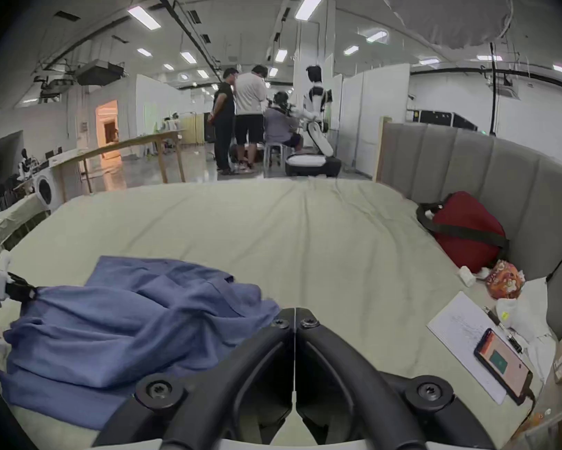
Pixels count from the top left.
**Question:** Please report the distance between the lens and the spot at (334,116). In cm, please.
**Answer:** 355

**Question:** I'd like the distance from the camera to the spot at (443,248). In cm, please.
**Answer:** 41

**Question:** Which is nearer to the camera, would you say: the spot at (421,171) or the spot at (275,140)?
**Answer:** spot at (421,171)

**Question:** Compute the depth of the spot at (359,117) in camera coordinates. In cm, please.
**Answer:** 276

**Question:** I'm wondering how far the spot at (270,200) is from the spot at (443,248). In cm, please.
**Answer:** 58

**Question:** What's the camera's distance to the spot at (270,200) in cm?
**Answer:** 70

